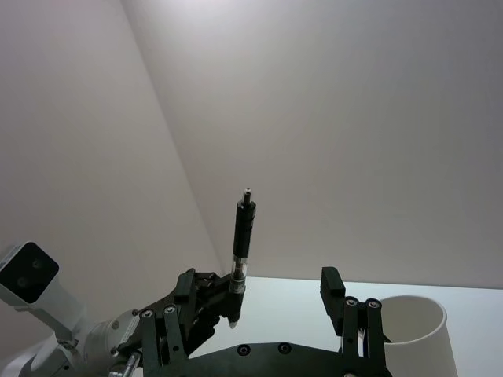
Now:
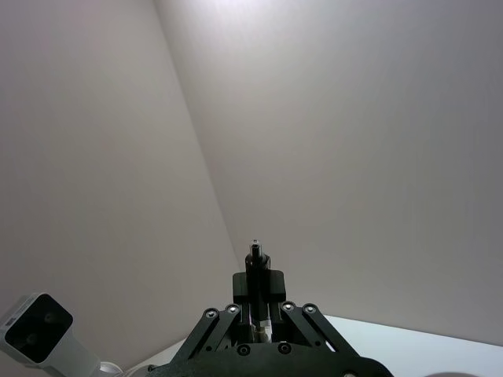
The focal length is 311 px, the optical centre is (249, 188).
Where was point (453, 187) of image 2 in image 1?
[400, 149]
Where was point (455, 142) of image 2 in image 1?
[401, 108]
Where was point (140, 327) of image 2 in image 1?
[115, 301]
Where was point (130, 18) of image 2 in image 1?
out of view
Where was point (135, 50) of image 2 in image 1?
[96, 23]
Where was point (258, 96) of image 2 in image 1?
[224, 70]
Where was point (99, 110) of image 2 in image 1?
[61, 85]
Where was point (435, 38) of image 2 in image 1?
[384, 12]
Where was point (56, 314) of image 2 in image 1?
[43, 261]
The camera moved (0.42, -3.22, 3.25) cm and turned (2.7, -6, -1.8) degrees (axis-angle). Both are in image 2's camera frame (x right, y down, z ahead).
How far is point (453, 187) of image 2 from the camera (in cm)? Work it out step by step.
Match in image 1: (400, 149)
Lens distortion: small
Without the rotation = (400, 149) rotated by (-2.7, 6, 1.8) degrees = (443, 167)
Shift in y = 167 − 187 = -20 px
Pixels from centre = 167 − 188 = -21 px
Depth = (focal length × move down − pixels from centre × move ahead) / shift = (311 × (-3.22) − (-21) × 3.25) / (-20) = (-1001.42 − (-68.25)) / (-20) = -933.17 / (-20) = 46.7 cm
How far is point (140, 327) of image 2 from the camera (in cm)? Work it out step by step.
Match in image 1: (115, 301)
Lens distortion: small
Without the rotation = (115, 301) rotated by (-2.7, 6, 1.8) degrees = (147, 309)
Shift in y = 309 − 327 = -18 px
Pixels from centre = 309 − 188 = 121 px
Depth = (focal length × move down − pixels from centre × move ahead) / shift = (311 × (-3.22) − 121 × 3.25) / (-18) = (-1001.42 − 393.25) / (-18) = -1394.67 / (-18) = 77.5 cm
